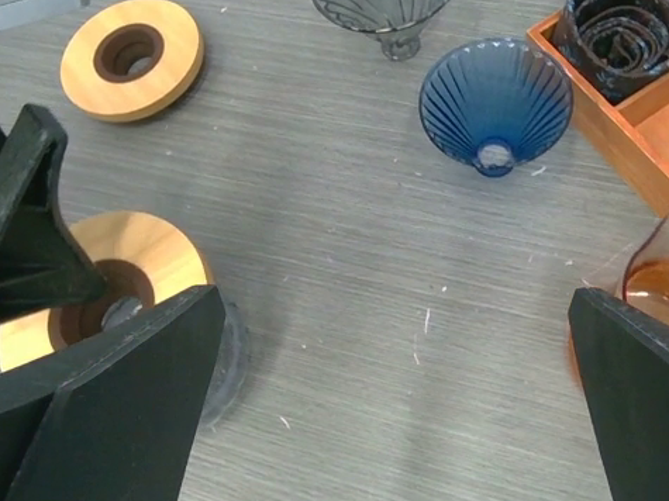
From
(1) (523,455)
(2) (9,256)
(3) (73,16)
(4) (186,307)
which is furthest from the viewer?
(3) (73,16)

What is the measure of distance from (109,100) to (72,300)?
0.235 metres

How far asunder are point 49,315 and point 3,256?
0.242 feet

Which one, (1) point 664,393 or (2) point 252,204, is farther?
(2) point 252,204

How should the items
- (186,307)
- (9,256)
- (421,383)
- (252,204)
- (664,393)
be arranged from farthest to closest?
(252,204), (421,383), (9,256), (186,307), (664,393)

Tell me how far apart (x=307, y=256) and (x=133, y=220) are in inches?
5.12

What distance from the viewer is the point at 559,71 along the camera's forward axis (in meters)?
0.364

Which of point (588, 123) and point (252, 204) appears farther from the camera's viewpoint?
point (252, 204)

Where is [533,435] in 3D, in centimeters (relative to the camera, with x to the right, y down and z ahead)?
(12.3, 11.5, 36.9)

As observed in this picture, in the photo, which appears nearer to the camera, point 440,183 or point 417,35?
point 440,183

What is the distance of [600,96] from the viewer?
0.384 m

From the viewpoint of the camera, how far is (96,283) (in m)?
0.327

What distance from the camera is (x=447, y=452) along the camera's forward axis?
1.240ft

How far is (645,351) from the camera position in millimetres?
99

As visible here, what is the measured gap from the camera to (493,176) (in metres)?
0.434

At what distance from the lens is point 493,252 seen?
0.414m

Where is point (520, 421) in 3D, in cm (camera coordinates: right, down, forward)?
(11.7, 10.7, 37.4)

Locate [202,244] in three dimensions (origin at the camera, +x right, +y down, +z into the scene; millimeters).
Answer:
(-97, -5, 469)

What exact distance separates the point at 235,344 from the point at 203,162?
160 millimetres

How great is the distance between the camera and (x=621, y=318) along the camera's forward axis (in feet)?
0.369

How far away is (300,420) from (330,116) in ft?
0.758

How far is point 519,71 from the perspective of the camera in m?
0.388

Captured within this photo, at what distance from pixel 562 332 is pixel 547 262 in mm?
49
